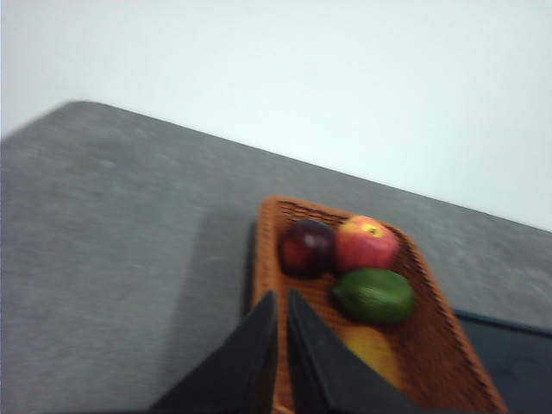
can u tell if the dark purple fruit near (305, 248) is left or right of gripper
Right.

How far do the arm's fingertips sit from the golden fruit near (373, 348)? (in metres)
0.216m.

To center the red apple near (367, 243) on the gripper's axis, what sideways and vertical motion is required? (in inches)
3.5in to the right and 4.4in down.

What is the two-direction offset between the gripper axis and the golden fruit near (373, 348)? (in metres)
0.071m to the right and 0.143m down.

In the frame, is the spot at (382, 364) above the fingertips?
No.

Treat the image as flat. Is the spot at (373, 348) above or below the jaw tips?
Below.

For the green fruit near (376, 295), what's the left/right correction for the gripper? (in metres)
0.089m to the right.

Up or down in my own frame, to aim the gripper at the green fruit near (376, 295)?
Down.

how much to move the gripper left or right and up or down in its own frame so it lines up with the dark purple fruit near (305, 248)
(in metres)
0.023m to the right and 0.111m down.

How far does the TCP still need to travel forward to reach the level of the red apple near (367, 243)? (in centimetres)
27.3cm.

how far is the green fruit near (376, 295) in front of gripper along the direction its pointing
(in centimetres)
21.9cm.

